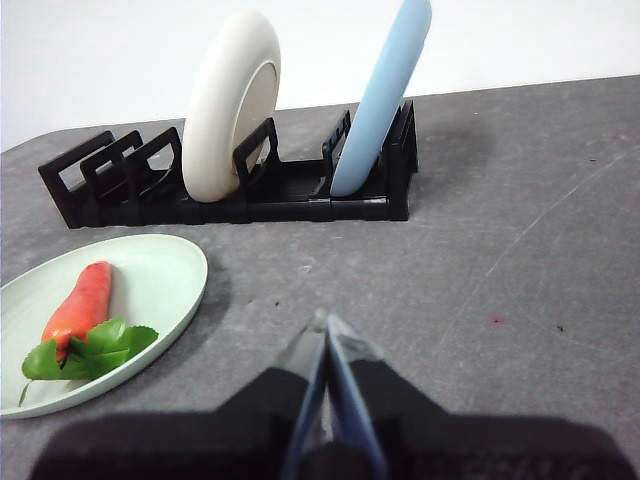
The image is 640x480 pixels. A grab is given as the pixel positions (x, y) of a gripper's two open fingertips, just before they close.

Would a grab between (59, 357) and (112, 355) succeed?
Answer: No

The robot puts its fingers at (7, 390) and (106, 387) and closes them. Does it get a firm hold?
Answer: Yes

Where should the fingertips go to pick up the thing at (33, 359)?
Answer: [[45, 409], [67, 363]]

